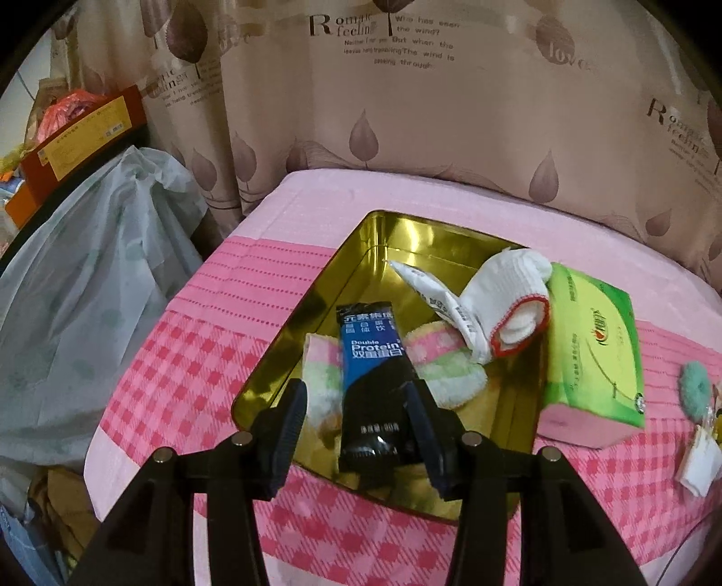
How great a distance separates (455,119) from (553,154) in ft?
0.51

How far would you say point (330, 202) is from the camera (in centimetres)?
37.4

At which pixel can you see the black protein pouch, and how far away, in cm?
[371, 383], 14.1 cm

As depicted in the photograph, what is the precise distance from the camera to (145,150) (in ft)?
1.52

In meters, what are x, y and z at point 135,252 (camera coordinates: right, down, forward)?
(-0.512, -0.133, 0.482)

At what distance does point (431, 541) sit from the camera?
128mm

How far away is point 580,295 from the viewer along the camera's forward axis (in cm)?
16.3

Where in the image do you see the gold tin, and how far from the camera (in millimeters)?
[289,343], 193 millimeters

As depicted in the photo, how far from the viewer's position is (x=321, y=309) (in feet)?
0.75

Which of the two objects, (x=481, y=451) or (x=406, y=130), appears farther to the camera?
(x=406, y=130)

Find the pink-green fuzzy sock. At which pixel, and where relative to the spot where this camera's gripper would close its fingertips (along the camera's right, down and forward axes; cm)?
(433, 365), offset (4.9, 0.1, 3.8)

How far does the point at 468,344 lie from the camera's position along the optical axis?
6.58 inches

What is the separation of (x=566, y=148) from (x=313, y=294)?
407 millimetres

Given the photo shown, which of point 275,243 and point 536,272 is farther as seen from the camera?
point 275,243

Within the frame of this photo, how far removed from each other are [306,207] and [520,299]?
1.008ft

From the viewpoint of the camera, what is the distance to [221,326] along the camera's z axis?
24.9 cm

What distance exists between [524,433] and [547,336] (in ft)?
0.23

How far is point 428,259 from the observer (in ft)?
0.93

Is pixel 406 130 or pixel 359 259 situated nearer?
pixel 359 259

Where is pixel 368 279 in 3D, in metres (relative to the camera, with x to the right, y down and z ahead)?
(0.012, -0.031, 0.273)
